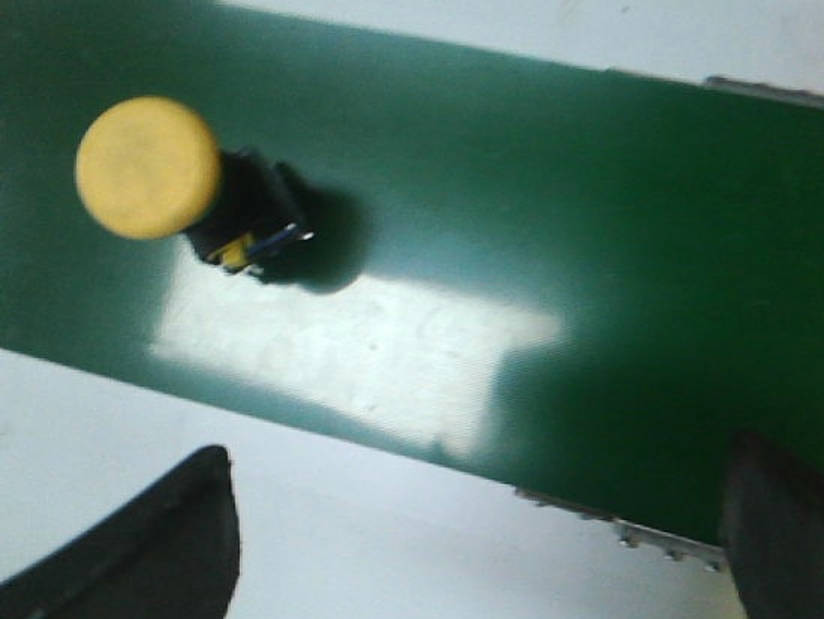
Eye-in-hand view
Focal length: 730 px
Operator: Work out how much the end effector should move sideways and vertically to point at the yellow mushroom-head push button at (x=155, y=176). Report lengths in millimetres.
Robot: 81 millimeters left, 34 millimeters up
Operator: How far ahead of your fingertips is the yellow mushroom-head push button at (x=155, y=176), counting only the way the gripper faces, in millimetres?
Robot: 85 millimeters
